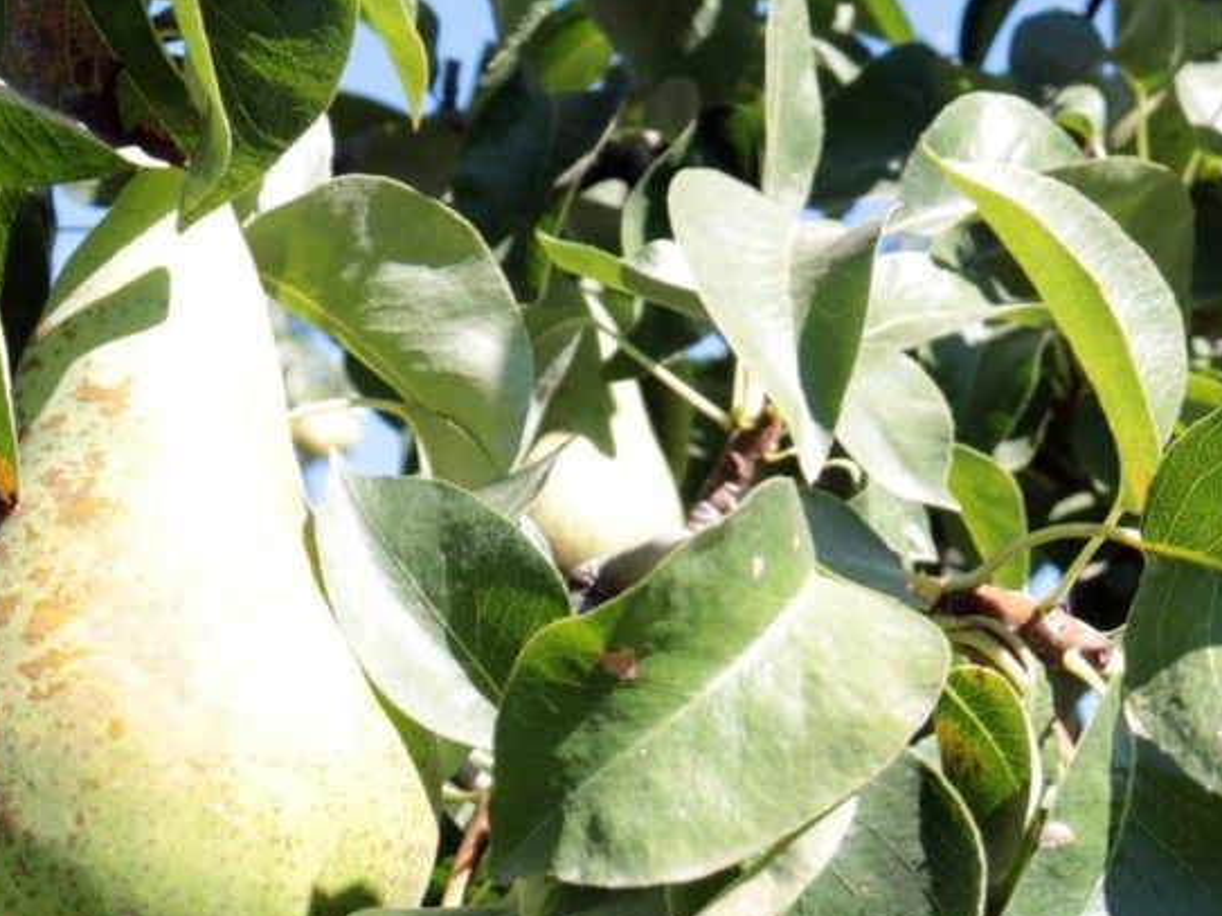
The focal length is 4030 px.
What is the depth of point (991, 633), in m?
0.535
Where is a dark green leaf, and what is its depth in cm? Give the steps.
Position in the image: (703, 710)
Endpoints: (491, 845), (887, 602)
Span in pixels = √((887 − 491)² + (845 − 602)²) = 465 px
Real span ≈ 5.3 cm
Depth = focal length × real span / span in pixels = 4030 × 5.3 / 465 = 45.9 cm
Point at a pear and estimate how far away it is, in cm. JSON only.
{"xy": [147, 692], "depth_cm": 49.5}
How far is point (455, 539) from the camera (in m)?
0.507
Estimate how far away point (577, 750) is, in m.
0.464
